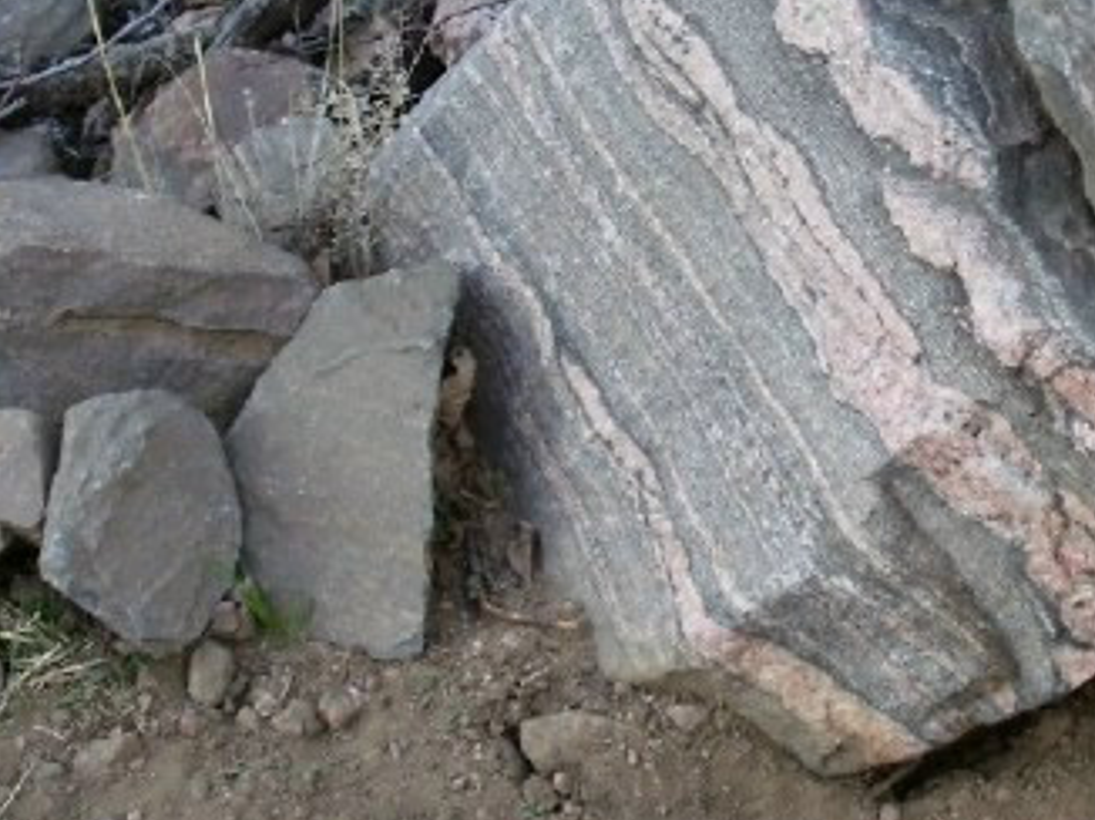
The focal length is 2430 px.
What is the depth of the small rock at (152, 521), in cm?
302.3
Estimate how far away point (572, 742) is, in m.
2.986
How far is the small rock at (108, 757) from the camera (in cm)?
300.0
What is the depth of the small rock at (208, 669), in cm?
304.5
